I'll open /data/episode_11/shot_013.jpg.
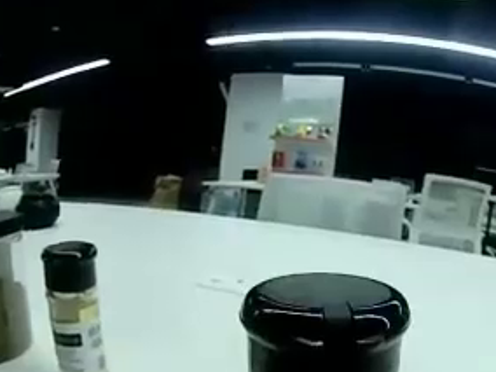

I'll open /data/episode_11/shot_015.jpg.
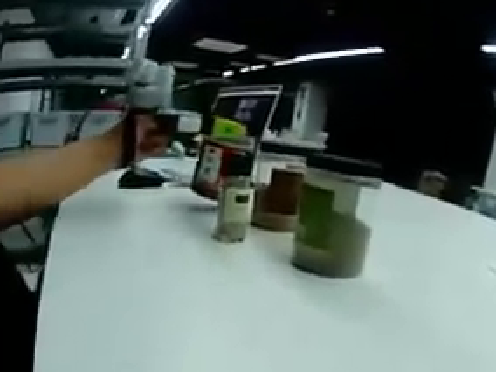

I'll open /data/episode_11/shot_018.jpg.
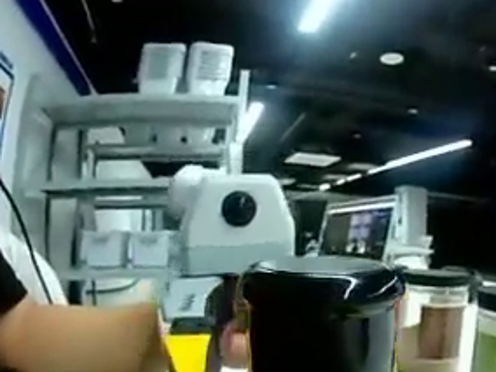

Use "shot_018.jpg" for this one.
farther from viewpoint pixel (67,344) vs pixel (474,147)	pixel (474,147)
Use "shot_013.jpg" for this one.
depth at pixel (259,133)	5.54 metres
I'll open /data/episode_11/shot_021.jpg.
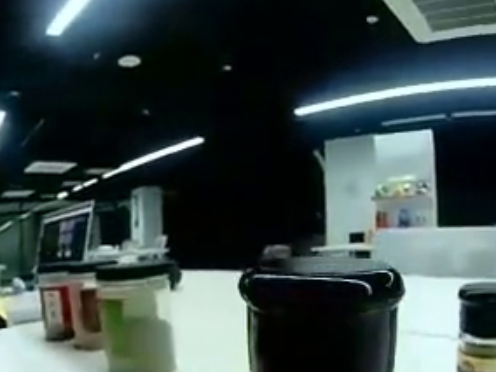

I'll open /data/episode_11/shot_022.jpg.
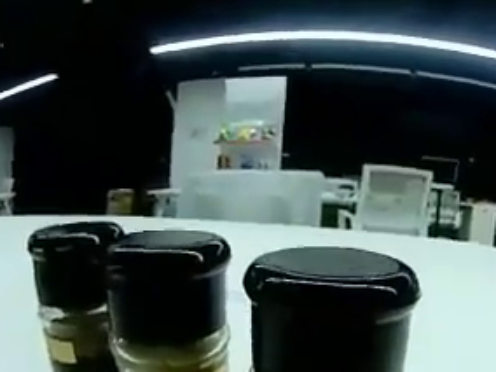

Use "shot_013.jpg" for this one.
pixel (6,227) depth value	0.26 metres
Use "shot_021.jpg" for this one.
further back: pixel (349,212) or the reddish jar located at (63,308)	pixel (349,212)
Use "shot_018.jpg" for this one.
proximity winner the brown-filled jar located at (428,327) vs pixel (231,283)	pixel (231,283)
